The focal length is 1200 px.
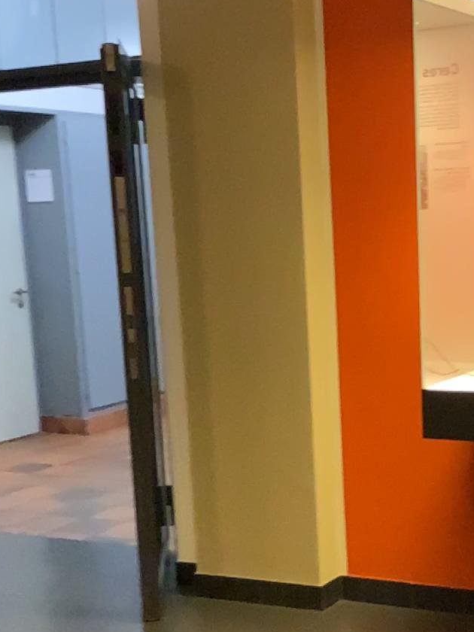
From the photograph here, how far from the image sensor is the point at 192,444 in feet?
14.9

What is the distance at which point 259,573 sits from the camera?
439cm

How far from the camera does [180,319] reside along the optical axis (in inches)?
177

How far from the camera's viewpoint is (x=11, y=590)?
468 centimetres

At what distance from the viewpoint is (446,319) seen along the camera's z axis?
13.4 ft

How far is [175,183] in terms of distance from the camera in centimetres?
443

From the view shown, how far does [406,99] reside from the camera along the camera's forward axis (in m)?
4.04

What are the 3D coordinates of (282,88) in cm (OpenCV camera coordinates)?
(16, -76, 413)

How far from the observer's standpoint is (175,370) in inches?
178

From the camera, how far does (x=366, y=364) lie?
167 inches
